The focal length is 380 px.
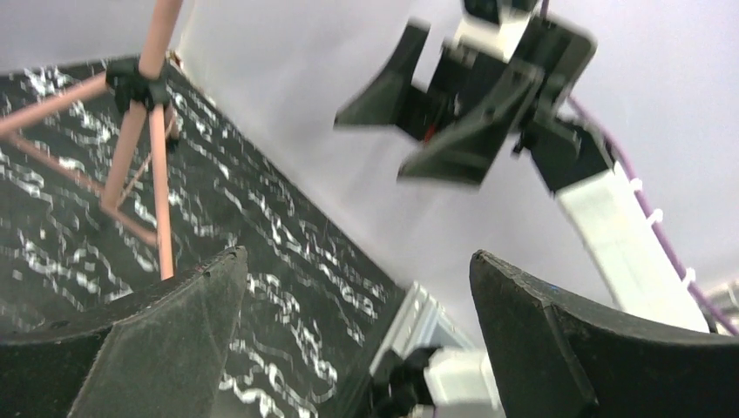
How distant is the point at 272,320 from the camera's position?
597 millimetres

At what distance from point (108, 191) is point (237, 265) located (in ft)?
1.441

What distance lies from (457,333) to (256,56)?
28.58 inches

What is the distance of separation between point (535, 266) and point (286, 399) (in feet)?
1.597

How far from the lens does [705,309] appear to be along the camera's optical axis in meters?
0.386

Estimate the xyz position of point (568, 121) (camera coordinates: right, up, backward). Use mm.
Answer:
(190, 84, -344)

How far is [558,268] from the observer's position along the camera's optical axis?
67.6 centimetres

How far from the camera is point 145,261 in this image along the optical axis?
530 mm

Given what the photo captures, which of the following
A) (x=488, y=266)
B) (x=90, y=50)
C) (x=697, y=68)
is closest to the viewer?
(x=488, y=266)

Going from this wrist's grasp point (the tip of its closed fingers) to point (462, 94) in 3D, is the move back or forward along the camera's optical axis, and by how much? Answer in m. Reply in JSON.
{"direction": "forward", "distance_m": 0.180}

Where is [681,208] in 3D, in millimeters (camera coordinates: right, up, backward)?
(480, 6, -559)

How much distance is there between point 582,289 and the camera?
674 mm

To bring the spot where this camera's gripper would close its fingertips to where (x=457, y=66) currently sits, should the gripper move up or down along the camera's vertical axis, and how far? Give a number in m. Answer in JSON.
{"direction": "up", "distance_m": 0.150}

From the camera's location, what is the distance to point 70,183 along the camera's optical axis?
1.736 ft

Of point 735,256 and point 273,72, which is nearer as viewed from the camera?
point 735,256

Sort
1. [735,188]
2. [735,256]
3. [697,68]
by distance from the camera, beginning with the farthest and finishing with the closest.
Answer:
[735,256] > [735,188] > [697,68]

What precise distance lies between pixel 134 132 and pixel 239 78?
422mm

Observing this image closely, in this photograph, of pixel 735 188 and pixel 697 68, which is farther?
pixel 735 188

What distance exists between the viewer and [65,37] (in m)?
0.604

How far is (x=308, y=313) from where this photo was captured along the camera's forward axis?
64.3cm

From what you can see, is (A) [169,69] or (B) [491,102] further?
(A) [169,69]

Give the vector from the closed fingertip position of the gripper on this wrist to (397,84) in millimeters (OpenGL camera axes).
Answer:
(35, 136, -199)

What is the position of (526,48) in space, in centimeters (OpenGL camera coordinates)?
(15.5, 15.5, -35.3)

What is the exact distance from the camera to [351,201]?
0.807 metres

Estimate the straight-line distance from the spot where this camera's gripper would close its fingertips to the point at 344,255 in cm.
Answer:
63.1

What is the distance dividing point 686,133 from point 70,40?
0.951 metres

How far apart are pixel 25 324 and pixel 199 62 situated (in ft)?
1.975
